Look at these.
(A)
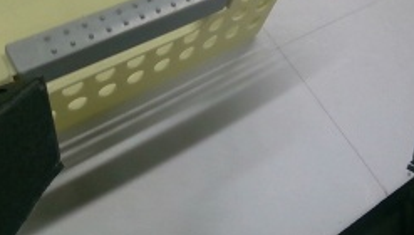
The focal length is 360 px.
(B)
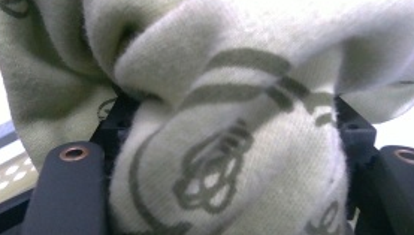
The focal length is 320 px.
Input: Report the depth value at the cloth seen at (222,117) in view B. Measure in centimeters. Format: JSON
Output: {"estimate_cm": 7.0}
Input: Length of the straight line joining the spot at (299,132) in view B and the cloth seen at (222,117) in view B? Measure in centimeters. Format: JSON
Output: {"estimate_cm": 1.8}
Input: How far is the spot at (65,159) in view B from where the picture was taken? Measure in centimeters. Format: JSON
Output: {"estimate_cm": 8.1}
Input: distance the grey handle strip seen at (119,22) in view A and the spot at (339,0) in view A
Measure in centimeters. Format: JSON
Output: {"estimate_cm": 18.8}
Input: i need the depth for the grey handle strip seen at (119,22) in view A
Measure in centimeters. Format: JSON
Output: {"estimate_cm": 11.5}
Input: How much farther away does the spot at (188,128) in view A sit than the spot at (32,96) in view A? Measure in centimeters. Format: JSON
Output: {"estimate_cm": 11.7}
